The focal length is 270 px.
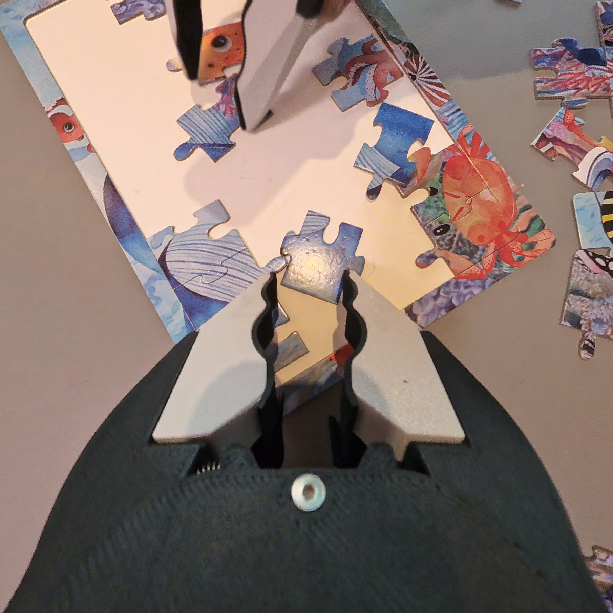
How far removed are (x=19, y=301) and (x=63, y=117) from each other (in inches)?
4.37

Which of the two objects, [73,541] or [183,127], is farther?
[183,127]

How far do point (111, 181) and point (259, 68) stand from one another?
106 mm

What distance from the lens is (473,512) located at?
4.7 cm

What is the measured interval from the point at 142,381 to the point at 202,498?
40mm

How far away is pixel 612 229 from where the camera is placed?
0.515ft

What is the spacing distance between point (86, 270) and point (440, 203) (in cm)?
20.7

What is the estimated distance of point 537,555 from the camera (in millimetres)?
45

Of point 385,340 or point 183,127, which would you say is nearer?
point 385,340

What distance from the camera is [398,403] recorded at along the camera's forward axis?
6.9 cm

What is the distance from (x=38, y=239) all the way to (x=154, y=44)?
13.8cm

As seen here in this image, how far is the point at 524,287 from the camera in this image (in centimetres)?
15.5

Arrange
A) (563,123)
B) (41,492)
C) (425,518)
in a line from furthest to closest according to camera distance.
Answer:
(563,123) → (41,492) → (425,518)

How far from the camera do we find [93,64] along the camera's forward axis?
0.168 m

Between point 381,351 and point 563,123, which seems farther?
point 563,123

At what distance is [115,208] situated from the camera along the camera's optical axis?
0.159 meters

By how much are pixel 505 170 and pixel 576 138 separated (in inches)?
1.99

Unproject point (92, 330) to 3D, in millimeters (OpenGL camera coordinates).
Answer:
(-117, -13, -152)

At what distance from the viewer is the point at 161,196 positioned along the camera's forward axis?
0.525 feet

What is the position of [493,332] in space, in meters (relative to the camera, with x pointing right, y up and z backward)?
(0.106, -0.015, -0.152)

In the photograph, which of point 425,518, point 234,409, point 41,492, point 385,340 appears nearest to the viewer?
point 425,518

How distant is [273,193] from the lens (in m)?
0.160

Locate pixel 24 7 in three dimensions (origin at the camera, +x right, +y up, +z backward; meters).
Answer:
(-0.175, 0.186, -0.171)
